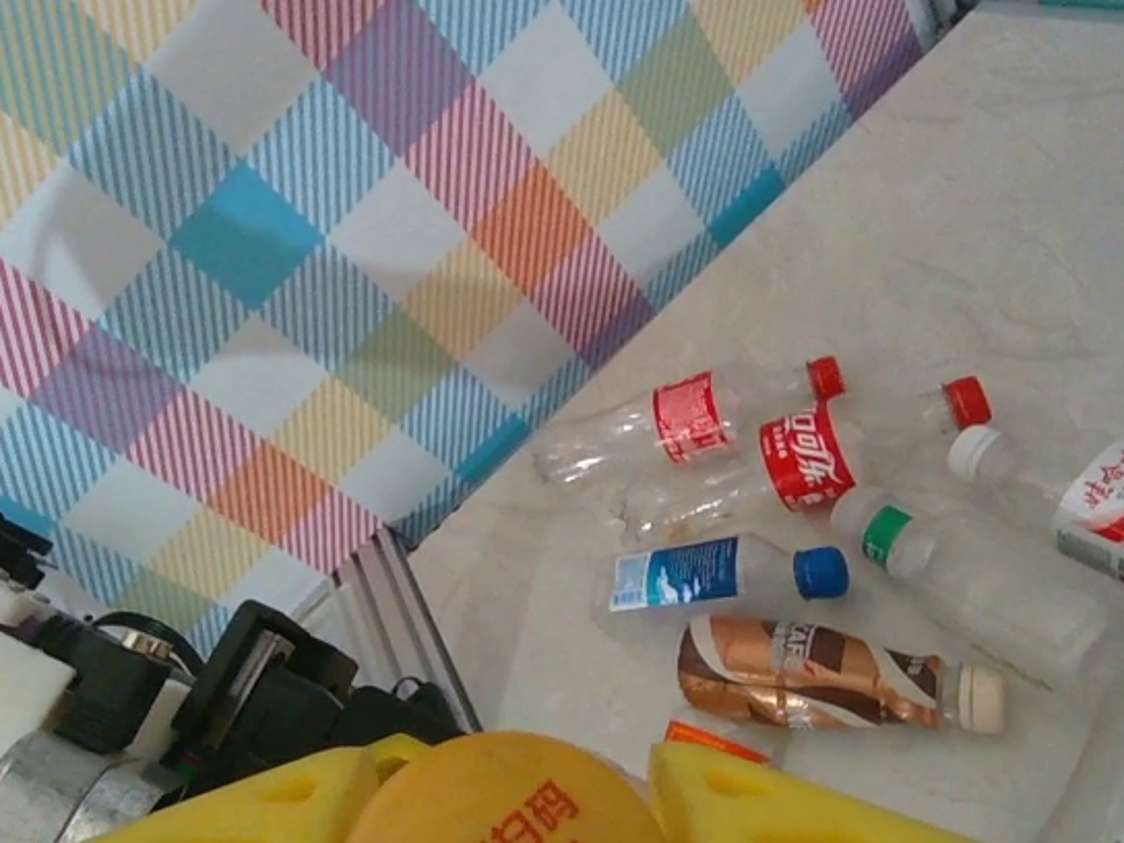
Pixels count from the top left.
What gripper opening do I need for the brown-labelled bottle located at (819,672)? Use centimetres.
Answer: 4.9 centimetres or so.
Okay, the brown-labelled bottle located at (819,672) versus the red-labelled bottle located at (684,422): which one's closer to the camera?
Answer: The brown-labelled bottle is nearer.
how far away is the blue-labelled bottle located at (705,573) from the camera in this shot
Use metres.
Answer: Approximately 0.504 metres.
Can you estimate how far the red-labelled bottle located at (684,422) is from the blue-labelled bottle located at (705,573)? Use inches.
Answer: Looks like 5.1 inches.
